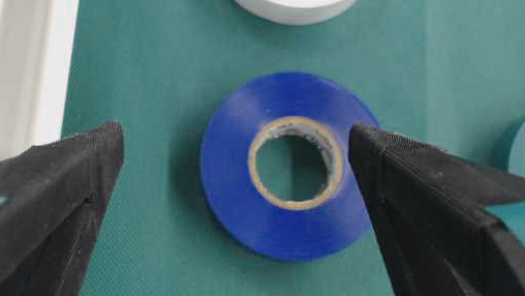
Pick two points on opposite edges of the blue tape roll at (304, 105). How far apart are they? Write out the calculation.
Real size ≈ 7.4 cm
Edges: (279, 258), (294, 73)
Size in pixels = √((294 − 279)² + (258 − 73)²) = 186 px
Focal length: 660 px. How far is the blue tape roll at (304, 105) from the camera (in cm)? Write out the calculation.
Distance from the camera = focal length × real size ÷ size in pixels = 660 × 7.4 ÷ 186 = 26.3 cm
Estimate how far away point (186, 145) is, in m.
0.275
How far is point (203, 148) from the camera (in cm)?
25.5
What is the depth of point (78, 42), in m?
0.284
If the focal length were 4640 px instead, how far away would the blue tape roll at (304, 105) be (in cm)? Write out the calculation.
Distance from the camera = focal length × real size ÷ size in pixels = 4640 × 7.4 ÷ 186 = 184.6 cm
